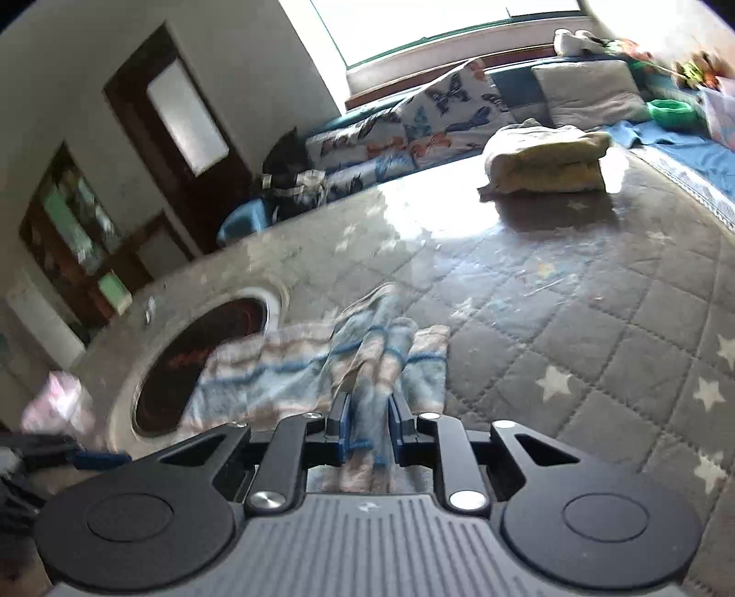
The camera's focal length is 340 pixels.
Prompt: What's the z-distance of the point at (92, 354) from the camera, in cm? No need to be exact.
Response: 66 centimetres

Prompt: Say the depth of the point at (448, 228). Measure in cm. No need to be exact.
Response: 36 centimetres

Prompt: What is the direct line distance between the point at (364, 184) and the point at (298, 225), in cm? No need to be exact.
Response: 120 centimetres

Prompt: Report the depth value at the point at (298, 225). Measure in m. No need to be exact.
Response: 0.58 metres

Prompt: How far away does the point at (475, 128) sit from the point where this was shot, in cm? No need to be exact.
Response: 150 centimetres

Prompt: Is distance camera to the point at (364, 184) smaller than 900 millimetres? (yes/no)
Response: no

